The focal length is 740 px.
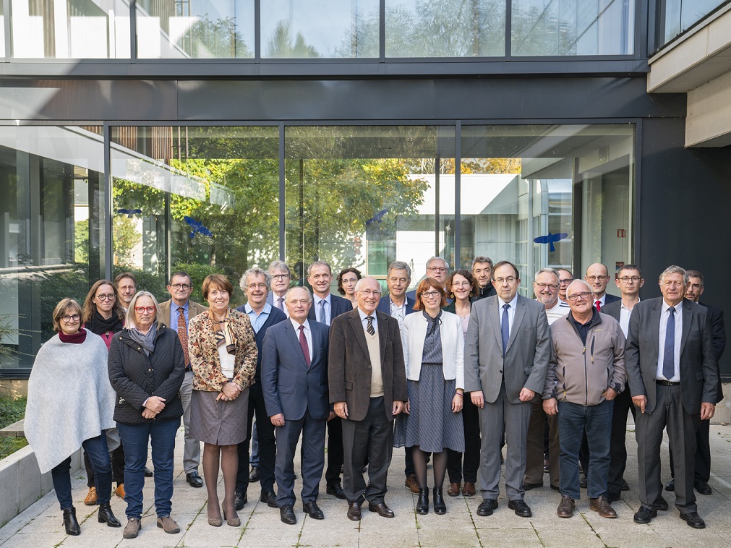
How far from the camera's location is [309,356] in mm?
5554

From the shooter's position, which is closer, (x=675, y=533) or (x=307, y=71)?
(x=675, y=533)

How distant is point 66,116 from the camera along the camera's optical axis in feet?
29.9

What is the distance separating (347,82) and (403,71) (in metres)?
0.70

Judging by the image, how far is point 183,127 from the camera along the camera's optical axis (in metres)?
9.23

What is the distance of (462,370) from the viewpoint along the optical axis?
18.6ft

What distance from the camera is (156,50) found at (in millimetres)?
9118

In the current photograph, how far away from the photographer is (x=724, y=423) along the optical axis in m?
8.73

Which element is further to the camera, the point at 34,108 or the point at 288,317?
the point at 34,108

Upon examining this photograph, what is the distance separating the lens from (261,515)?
5541mm

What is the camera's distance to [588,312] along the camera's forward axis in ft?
18.4

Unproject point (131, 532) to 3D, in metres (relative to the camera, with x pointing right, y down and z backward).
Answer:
(-1.62, 1.78, -5.04)

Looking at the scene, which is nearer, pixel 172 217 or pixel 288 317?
pixel 288 317

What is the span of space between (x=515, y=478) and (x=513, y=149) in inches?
190

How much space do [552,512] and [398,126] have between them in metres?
5.24

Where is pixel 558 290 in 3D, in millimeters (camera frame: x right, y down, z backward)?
(1691, 143, -6497)

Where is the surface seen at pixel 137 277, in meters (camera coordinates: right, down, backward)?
(-2.90, 0.05, -9.27)

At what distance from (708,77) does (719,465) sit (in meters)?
4.22

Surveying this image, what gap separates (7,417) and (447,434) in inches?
177

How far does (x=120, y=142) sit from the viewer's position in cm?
925

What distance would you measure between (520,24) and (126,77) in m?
4.90
